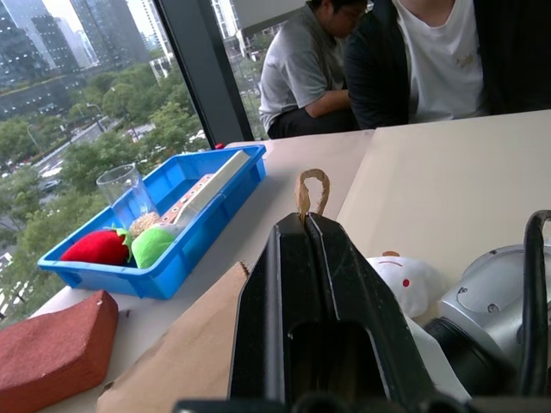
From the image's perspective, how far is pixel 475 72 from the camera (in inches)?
32.19

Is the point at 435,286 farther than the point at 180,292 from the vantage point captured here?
No

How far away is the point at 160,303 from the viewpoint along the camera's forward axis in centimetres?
42.9

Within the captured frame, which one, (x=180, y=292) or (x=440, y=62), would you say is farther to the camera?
(x=440, y=62)

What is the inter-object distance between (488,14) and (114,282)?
0.944 m

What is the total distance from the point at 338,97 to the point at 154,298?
93.1cm

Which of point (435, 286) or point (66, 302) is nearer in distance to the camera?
point (435, 286)

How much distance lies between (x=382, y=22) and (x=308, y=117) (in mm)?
412

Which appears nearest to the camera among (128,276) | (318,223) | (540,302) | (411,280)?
(318,223)

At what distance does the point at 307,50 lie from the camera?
1118mm

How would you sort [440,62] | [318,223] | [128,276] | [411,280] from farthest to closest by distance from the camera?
[440,62] → [128,276] → [411,280] → [318,223]

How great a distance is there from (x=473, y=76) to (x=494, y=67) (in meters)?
0.045

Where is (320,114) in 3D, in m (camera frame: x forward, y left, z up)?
(1.169, -0.164, 0.327)

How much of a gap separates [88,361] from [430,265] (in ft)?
1.182

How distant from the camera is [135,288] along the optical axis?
1.390 ft

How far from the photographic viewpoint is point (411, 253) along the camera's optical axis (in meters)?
0.372

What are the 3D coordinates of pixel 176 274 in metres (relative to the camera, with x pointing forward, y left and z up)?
(0.438, 0.123, -0.082)

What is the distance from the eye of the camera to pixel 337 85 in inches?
49.37

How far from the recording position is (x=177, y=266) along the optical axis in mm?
438

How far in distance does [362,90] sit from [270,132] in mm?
511

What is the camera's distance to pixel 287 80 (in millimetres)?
1162

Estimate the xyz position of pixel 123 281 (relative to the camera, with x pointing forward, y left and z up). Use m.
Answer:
(0.430, 0.188, -0.091)

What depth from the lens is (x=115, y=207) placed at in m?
0.529
